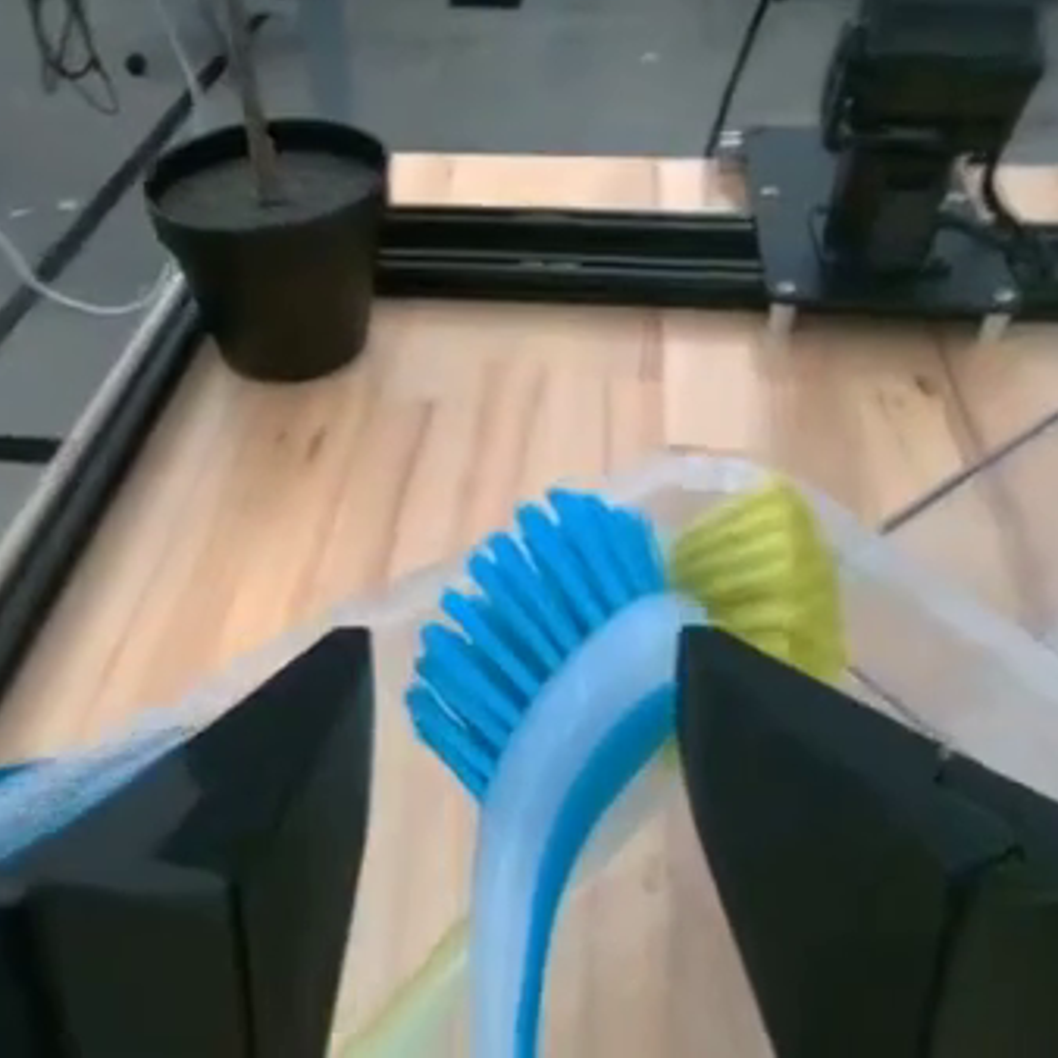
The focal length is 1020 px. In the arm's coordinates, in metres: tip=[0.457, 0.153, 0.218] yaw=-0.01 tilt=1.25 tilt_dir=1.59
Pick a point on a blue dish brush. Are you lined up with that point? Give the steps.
Blue dish brush: at (539, 699)
Going straight down, the gripper lands: below the picture
Offset right in the picture ≈ 0.003 m
Offset up in the picture ≈ 0.052 m
Picture right, in the arm's axes = (cos(yaw), sin(yaw)) = (cos(-0.01), sin(-0.01)) = (1.000, -0.010)
Picture up, in the arm's axes = (-sin(yaw), cos(yaw)) = (0.010, 1.000)
Move = offset right × picture right + offset up × picture up = 0.003 × (1.000, -0.010) + 0.052 × (0.010, 1.000) = (0.004, 0.052) m
Goal = tip + move = (0.457, 0.153) + (0.004, 0.052) = (0.461, 0.205) m
Length of the move = √(0.004² + 0.052²) = 0.052 m
Lined up (within 0.02 m)? 0.052 ≥ 0.02, so no
